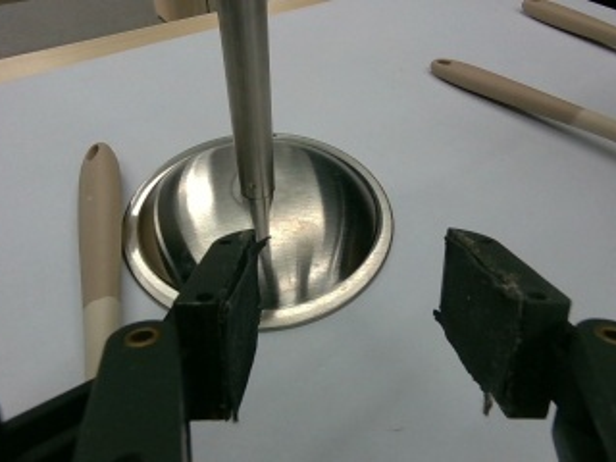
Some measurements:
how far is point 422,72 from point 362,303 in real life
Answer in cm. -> 24.2 cm
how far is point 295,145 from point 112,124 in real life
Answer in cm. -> 12.3 cm
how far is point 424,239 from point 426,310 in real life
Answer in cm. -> 4.5 cm
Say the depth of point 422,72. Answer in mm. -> 349 mm
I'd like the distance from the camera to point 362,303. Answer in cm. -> 19.0 cm
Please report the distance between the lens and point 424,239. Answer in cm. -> 21.9 cm
